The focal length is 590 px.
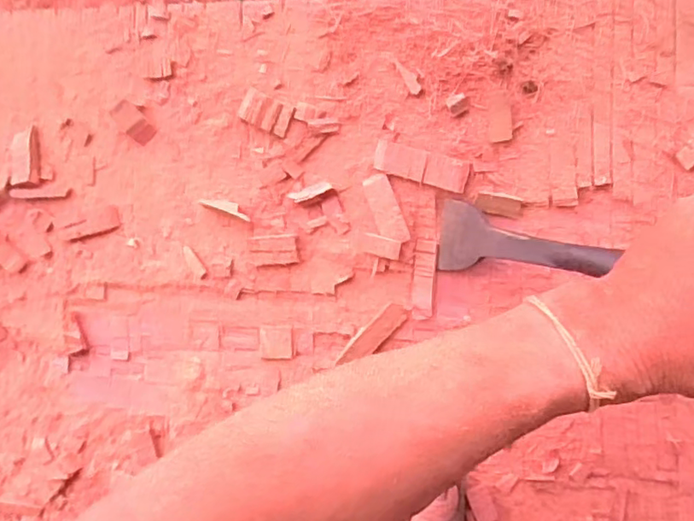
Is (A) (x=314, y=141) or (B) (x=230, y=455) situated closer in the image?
(B) (x=230, y=455)

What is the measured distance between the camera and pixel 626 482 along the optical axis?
41.1cm

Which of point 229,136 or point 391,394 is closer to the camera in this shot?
point 391,394

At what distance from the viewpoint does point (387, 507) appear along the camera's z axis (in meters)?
0.23

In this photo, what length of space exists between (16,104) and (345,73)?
0.28 meters

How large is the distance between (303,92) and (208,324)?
19.8 cm

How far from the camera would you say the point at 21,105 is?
1.663 ft

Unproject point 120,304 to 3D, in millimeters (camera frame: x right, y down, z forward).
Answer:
(-185, 36, 494)

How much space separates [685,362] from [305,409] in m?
0.15

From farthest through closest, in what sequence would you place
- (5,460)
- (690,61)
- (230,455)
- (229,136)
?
(5,460), (229,136), (690,61), (230,455)

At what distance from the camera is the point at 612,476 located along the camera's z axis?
41.2cm

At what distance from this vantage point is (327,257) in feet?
1.48

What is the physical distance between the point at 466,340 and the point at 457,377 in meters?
0.02

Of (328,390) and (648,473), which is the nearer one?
(328,390)

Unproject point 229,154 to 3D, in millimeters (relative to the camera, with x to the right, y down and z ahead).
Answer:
(-92, -84, 468)

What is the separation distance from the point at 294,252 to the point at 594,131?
23.6cm

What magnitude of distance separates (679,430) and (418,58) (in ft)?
1.08

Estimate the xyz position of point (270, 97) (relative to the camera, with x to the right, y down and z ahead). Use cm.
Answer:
(-5.8, -12.3, 44.9)

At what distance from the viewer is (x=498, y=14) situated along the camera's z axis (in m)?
0.41

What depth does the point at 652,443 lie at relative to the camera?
40.7 cm

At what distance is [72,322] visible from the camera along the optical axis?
501 mm

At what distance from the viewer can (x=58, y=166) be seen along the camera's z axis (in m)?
0.50

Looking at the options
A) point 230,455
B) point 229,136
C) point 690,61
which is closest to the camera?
point 230,455
